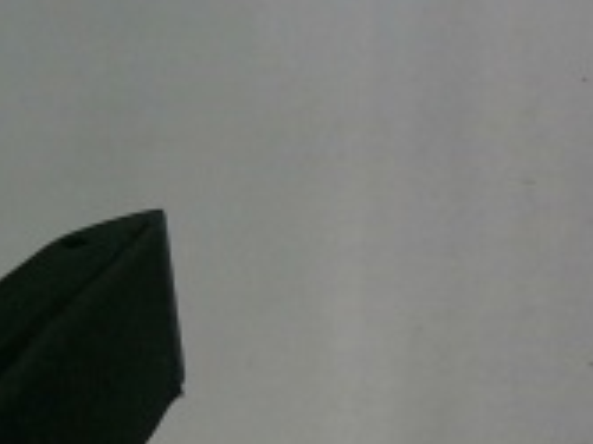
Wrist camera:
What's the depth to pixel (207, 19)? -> Roughly 24.4 cm.
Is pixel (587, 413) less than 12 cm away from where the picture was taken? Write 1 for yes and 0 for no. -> 0
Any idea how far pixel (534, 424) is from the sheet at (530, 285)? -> About 4.4 cm, straight-line.
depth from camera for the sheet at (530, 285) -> Somewhere near 23.6 cm.
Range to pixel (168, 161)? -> Around 24.6 cm.
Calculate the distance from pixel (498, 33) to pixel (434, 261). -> They're about 7.5 cm apart.
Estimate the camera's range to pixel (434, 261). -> That's 23.9 cm.
